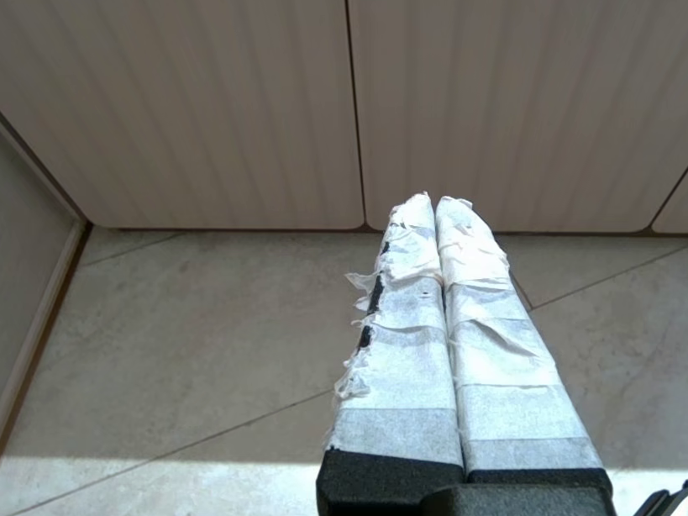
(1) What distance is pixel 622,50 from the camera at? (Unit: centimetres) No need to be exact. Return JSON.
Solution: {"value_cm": 54}
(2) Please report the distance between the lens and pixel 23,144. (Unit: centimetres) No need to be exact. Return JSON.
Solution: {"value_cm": 78}
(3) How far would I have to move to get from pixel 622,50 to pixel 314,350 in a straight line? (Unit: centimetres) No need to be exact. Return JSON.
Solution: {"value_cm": 56}
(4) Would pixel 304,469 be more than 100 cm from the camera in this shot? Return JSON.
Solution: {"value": false}
